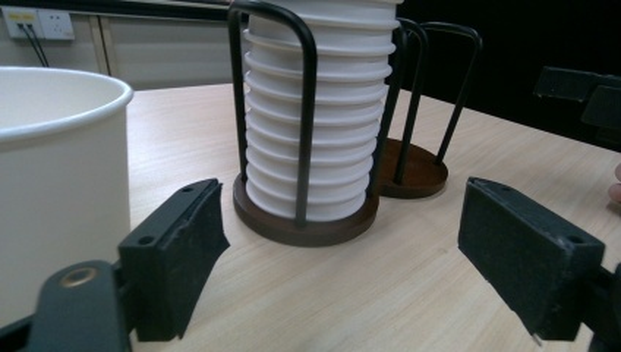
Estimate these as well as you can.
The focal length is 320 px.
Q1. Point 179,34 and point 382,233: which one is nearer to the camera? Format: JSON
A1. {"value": "point 382,233"}

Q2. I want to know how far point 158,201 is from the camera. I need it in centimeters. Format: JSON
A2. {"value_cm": 22.5}

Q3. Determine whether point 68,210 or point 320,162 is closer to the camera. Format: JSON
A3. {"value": "point 68,210"}

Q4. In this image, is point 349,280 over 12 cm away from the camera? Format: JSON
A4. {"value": true}

